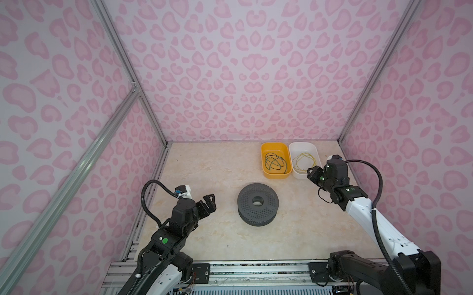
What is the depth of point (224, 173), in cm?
107.1
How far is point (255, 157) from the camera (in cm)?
115.4
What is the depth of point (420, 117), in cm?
72.2
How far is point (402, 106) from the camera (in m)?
0.797
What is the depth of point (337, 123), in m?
1.167
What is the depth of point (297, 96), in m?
1.028
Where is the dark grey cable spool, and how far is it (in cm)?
(261, 215), 83.7 cm
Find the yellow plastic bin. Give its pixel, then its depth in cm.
(276, 157), 111.9 cm
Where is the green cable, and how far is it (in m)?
(272, 160), 1.111 m
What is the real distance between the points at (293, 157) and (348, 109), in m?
0.435
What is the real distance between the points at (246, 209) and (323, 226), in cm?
37.6
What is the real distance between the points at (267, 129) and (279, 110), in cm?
16.2
